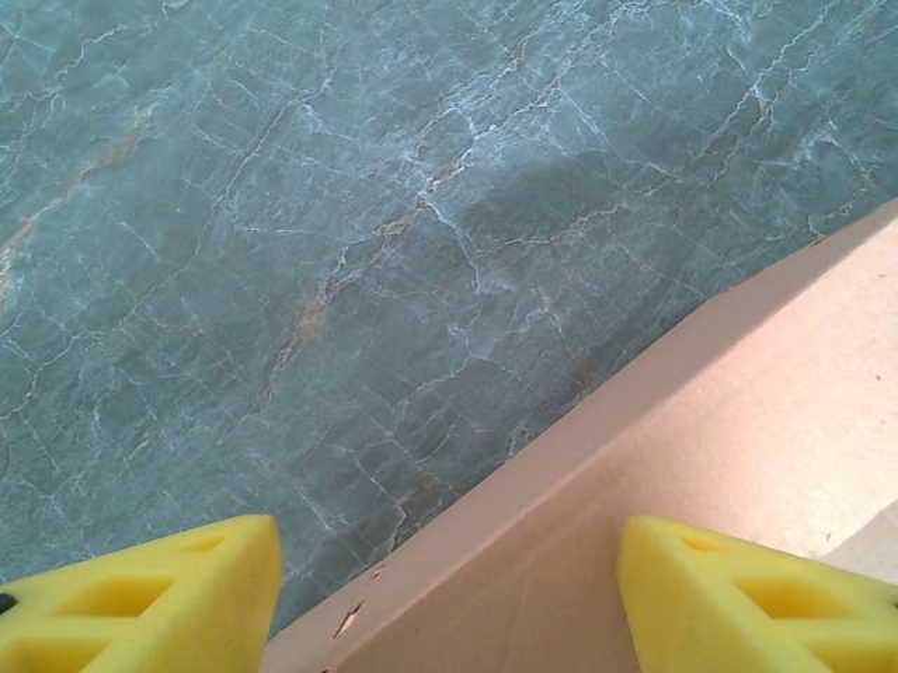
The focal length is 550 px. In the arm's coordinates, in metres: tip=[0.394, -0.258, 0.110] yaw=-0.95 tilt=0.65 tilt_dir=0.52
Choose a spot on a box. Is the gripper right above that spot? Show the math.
Box: pixel (749, 428)
Where the gripper would land: (448, 539)
Offset right in the picture ≈ 0.052 m
Offset up in the picture ≈ 0.018 m
Picture right, in the arm's axes = (cos(yaw), sin(yaw)) = (cos(-0.95), sin(-0.95)) = (0.582, -0.813)
Picture up, in the arm's axes = (-sin(yaw), cos(yaw)) = (0.813, 0.582)
Move = offset right × picture right + offset up × picture up = 0.052 × (0.582, -0.813) + 0.018 × (0.813, 0.582) = (0.045, -0.032) m
New position = tip + move = (0.394, -0.258) + (0.045, -0.032) = (0.439, -0.290) m
Distance to move = √(0.045² + (-0.032)²) = 0.055 m
Lined up (within 0.02 m)? 0.055 ≥ 0.02, so no
